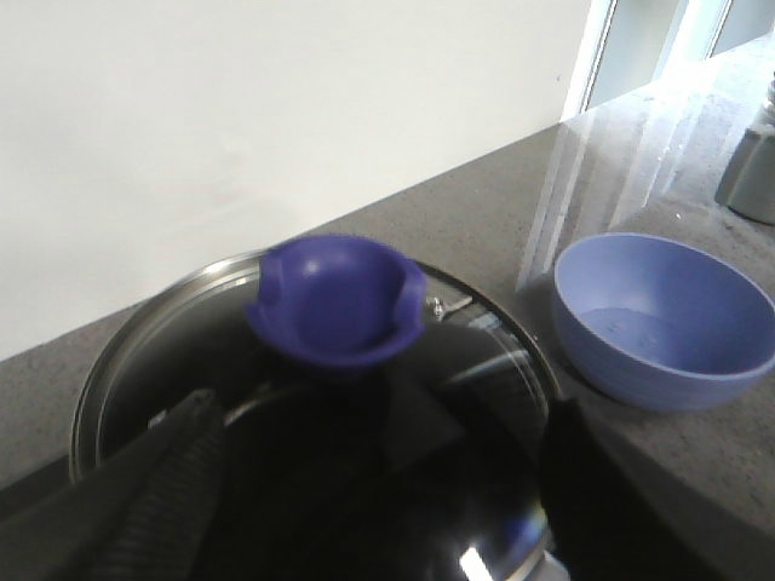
distance from fingertips to the blue bowl @ column 660, row 323: 409 millimeters
